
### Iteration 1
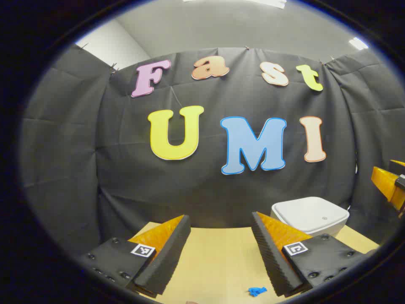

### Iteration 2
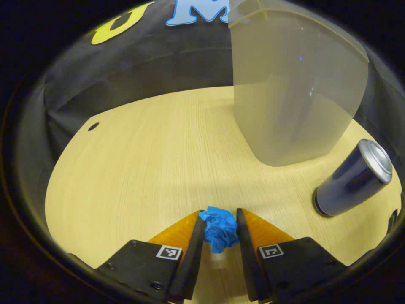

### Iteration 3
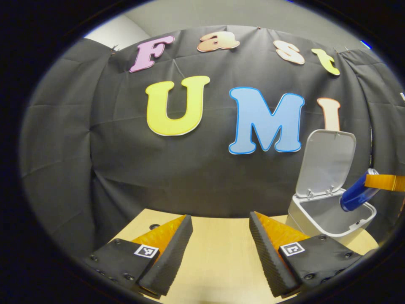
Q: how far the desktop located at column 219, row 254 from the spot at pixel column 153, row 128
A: 687 millimeters.
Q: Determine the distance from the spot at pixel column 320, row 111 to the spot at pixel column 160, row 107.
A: 833 millimeters.
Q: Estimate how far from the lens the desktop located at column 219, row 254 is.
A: 368 millimeters.
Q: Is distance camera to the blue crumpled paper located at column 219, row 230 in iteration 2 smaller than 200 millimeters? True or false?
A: True.
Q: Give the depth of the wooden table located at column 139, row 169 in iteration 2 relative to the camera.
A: 215 millimeters.
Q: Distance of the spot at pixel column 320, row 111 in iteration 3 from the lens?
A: 480 millimeters.
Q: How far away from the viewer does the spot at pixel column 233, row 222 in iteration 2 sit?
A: 116 millimeters.
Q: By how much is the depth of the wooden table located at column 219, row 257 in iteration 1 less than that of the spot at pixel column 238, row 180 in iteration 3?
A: 254 millimeters.
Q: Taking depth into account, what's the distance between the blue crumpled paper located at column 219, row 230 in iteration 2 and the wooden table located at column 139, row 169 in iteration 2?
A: 171 millimeters.
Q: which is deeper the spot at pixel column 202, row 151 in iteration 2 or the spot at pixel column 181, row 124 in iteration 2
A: The spot at pixel column 181, row 124 in iteration 2.
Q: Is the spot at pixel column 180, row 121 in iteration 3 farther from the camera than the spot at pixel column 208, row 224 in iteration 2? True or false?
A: True.
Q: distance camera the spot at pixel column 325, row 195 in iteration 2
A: 108 millimeters.
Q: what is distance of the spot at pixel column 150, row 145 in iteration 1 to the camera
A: 602 millimeters.
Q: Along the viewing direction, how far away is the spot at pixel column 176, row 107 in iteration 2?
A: 365 millimeters.
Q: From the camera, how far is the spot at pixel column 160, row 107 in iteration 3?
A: 607 millimeters.
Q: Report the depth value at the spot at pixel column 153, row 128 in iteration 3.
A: 621 millimeters.
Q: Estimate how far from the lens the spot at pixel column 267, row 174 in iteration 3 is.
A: 569 millimeters.
